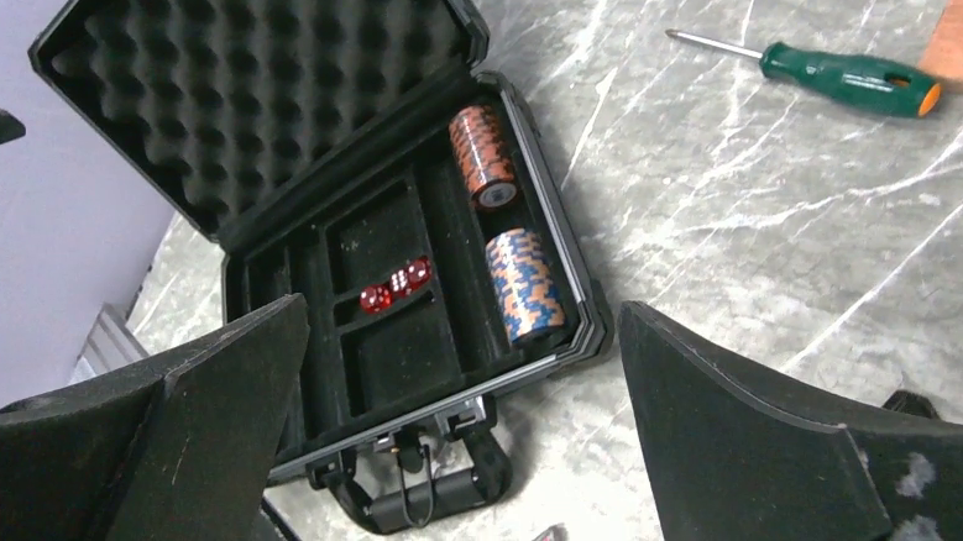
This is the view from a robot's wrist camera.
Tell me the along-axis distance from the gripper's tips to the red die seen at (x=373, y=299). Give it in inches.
6.1 in.
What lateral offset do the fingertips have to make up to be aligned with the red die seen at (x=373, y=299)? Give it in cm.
7.9 cm left.
